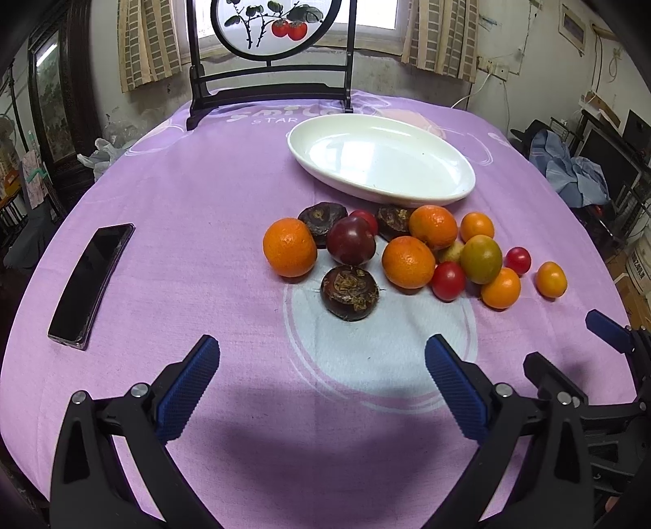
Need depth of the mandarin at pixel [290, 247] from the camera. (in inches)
6.9
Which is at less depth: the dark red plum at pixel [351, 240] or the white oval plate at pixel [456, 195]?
dark red plum
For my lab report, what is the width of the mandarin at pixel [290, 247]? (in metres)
0.037
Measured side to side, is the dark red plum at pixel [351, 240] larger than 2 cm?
Yes.
